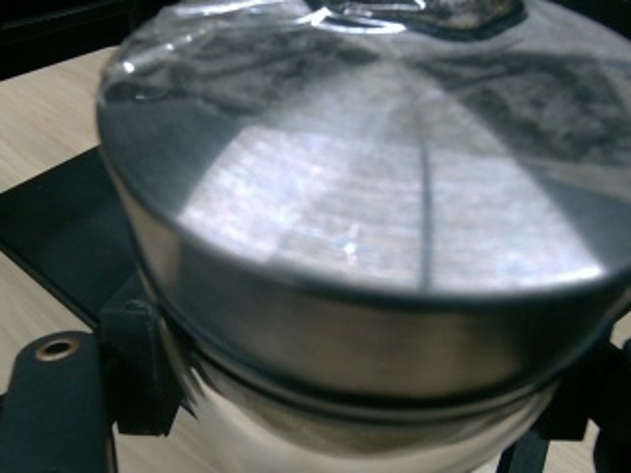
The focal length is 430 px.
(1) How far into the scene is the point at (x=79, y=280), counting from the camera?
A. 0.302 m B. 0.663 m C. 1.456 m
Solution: A
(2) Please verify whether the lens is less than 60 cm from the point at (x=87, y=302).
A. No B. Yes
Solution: B
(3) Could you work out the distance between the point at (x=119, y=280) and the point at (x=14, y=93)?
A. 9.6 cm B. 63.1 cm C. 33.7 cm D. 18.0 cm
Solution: C
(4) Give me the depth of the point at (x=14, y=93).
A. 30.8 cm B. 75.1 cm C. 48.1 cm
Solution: C
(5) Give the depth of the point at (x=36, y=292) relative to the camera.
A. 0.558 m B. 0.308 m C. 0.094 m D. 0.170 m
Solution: B
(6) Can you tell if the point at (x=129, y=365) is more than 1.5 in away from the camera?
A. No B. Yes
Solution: B
